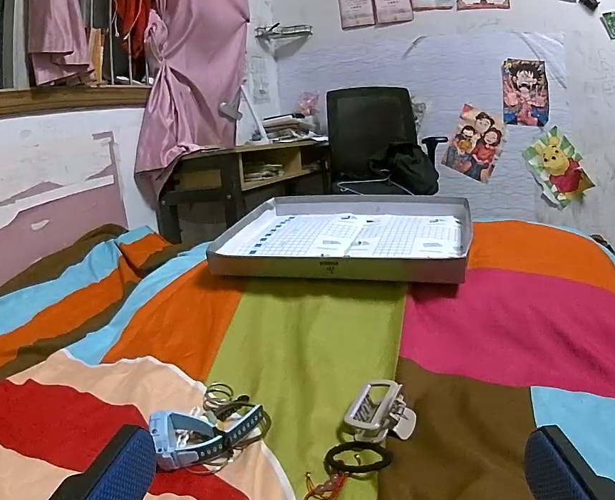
Seen from the camera, the surface at (x=476, y=148) lies at a depth of 7 feet.
Seen from the camera, the surface at (x=298, y=42) lies at a depth of 8 feet.
Seen from the camera, the surface at (x=388, y=100) lies at a depth of 7 feet.
Seen from the camera, the surface at (x=339, y=155) lies at a depth of 7 feet.
Seen from the camera, the surface at (x=322, y=116) lies at a depth of 8 feet.
